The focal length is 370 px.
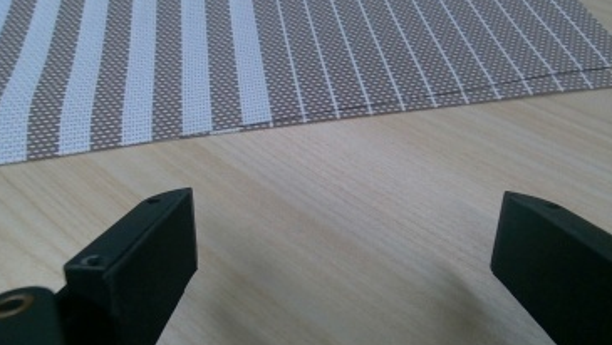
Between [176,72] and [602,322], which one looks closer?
[602,322]

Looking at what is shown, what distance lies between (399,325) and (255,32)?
0.442ft

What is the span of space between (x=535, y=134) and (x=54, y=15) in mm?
218

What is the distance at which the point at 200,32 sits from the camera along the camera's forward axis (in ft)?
0.550

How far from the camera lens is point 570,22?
16.7cm

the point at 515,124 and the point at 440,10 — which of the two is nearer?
the point at 515,124

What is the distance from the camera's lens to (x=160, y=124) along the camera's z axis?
0.141 metres

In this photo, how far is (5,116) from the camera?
0.144 metres

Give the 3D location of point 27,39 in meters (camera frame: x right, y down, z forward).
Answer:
(-0.127, -0.061, 0.166)

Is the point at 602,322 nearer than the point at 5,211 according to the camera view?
Yes

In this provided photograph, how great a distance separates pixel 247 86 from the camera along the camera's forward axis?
5.91 inches

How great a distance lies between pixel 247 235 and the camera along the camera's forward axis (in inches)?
4.61

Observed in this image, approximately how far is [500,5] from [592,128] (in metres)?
0.075

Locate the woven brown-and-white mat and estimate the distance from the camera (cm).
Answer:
(205, 61), 15.8 cm

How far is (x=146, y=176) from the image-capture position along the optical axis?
129 mm

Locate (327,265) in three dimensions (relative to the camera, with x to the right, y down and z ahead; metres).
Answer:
(0.007, 0.029, 0.112)

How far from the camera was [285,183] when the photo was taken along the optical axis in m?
0.127
